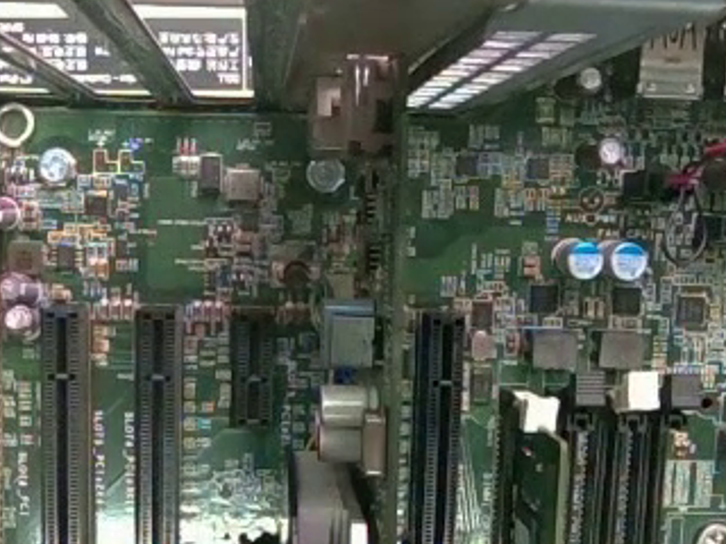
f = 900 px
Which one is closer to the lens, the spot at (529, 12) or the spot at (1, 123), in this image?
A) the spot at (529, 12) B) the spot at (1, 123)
A
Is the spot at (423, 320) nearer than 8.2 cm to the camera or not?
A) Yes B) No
B
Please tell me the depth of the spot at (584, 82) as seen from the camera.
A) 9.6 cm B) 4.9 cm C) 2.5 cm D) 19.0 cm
D
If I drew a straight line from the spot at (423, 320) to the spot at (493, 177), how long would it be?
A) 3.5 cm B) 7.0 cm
A
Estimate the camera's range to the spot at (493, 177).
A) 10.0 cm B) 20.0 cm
B
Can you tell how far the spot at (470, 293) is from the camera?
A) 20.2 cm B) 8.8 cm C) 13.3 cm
A
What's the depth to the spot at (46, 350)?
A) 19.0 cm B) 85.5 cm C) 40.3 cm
A
